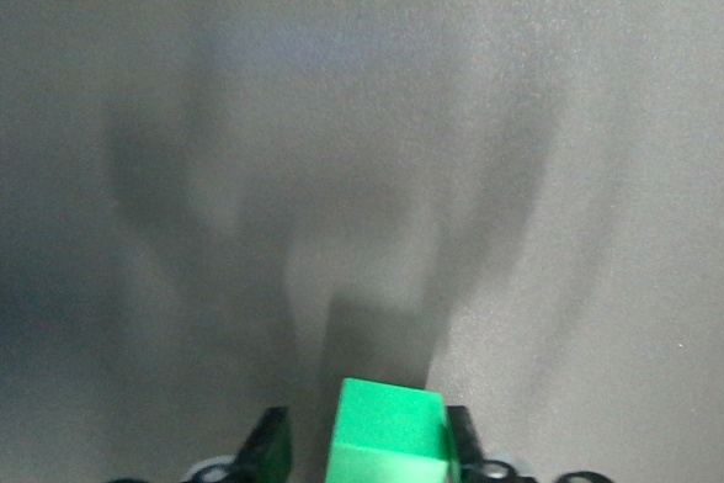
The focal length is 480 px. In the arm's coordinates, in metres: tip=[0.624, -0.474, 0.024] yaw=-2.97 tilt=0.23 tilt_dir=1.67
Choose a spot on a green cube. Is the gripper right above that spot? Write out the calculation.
Green cube: at (383, 460)
Going straight down, the gripper lands at: (367, 452)
Offset right in the picture ≈ 0.007 m
Offset up in the picture ≈ 0.010 m
Picture right, in the arm's axes = (cos(yaw), sin(yaw)) = (cos(-2.97), sin(-2.97)) = (-0.985, -0.171)
Picture up, in the arm's axes = (-sin(yaw), cos(yaw)) = (0.171, -0.985)
Move = offset right · picture right + offset up · picture up = 0.007 · (-0.985, -0.171) + 0.010 · (0.171, -0.985) = (-0.005, -0.011) m
Target = tip + move = (0.624, -0.474) + (-0.005, -0.011) = (0.619, -0.485) m
Distance to move = √((-0.005)² + (-0.011)²) = 0.012 m
Lined up (within 0.02 m)? 0.012 < 0.02, so yes
